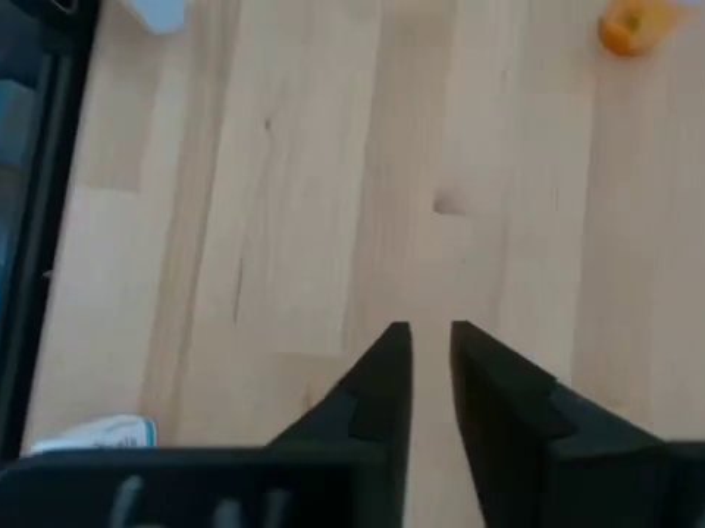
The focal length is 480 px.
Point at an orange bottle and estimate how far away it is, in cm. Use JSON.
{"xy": [638, 22], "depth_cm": 28.1}
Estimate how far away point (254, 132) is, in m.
0.31
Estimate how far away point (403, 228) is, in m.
0.30
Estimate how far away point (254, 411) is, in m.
0.29
